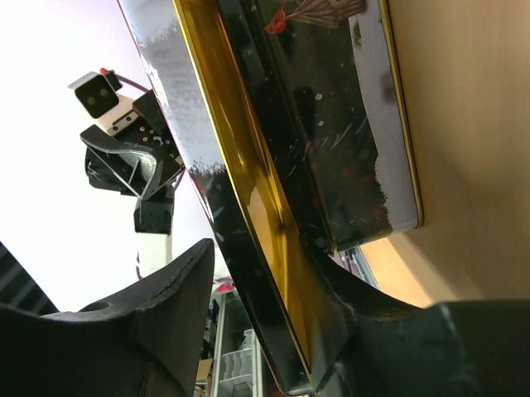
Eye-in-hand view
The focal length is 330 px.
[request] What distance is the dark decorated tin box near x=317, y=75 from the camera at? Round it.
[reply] I'd say 6 in.
